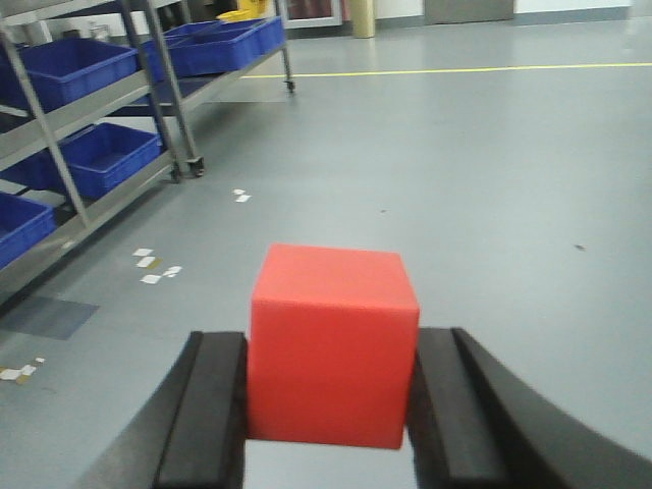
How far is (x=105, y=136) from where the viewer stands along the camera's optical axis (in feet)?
8.04

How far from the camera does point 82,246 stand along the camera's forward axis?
219.4cm

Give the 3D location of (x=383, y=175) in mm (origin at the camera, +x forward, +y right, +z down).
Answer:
(2343, 283, -237)

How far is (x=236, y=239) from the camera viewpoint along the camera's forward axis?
2057mm

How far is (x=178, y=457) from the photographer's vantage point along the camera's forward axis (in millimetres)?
83

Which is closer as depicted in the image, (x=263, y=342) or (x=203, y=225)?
(x=263, y=342)

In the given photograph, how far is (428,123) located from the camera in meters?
2.79

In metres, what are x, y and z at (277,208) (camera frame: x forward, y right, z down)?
(2.228, -0.200, -0.081)

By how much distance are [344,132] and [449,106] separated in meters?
0.64

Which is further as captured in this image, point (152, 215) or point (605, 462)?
point (152, 215)

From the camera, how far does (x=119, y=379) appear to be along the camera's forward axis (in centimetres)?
149.2

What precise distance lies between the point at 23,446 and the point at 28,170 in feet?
4.17

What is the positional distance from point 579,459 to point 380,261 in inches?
2.50

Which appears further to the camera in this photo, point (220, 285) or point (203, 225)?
point (203, 225)

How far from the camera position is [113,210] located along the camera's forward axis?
7.171 ft

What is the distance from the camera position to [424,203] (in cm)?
207.3

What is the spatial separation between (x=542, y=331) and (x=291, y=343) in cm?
145.1
